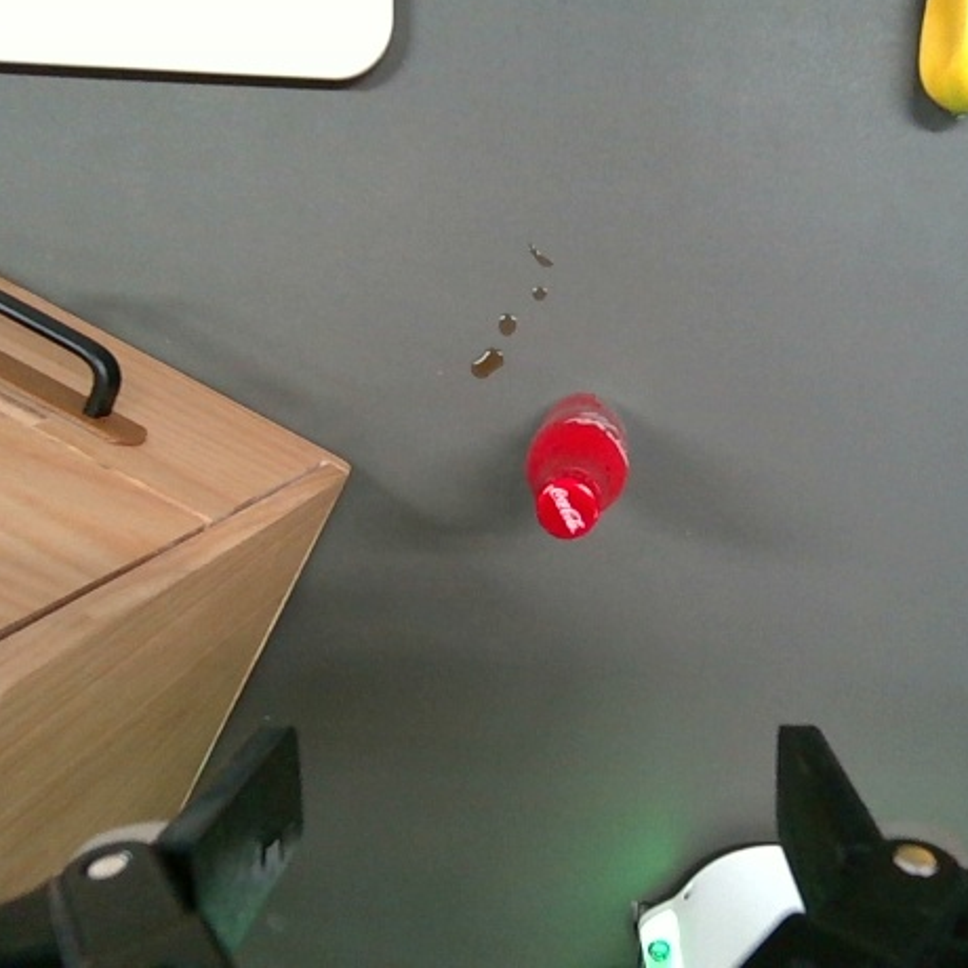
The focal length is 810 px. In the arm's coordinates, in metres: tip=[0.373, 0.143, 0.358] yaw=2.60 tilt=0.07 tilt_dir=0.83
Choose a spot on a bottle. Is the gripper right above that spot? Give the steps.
Bottle: at (579, 464)
Where the gripper would land: (564, 504)
Error right in the image ≈ 0.006 m
Error up in the image ≈ 0.009 m
Image right, in the arm's axes = (cos(yaw), sin(yaw)) = (cos(2.60), sin(2.60)) = (-0.857, 0.516)
Image up, in the arm's axes = (-sin(yaw), cos(yaw)) = (-0.516, -0.857)
Move = error right * image right + error up * image up = 0.006 * (-0.857, 0.516) + 0.009 * (-0.516, -0.857) = (-0.010, -0.005) m
Target = tip + move = (0.373, 0.143) + (-0.010, -0.005) = (0.363, 0.138) m
Length of the move = sqrt((-0.010)^2 + (-0.005)^2) = 0.011 m
Lined up (within 0.02 m)? 0.011 < 0.02, so yes
